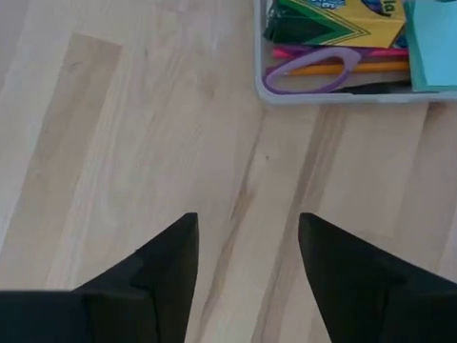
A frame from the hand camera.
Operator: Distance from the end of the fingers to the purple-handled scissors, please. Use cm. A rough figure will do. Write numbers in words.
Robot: Twenty centimetres.
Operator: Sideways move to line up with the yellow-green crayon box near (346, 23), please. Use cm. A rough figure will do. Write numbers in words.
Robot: Eight centimetres right.
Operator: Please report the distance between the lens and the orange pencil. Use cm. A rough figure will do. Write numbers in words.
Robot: Twenty-seven centimetres.
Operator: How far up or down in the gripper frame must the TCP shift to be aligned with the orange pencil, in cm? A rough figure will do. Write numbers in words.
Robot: Five centimetres up.
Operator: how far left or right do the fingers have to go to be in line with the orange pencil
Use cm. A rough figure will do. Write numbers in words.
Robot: Fourteen centimetres right.
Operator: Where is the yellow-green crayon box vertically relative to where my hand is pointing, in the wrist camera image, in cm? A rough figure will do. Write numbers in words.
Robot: Eight centimetres up.
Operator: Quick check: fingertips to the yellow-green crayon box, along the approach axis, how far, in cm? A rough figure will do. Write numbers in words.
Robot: Sixteen centimetres.
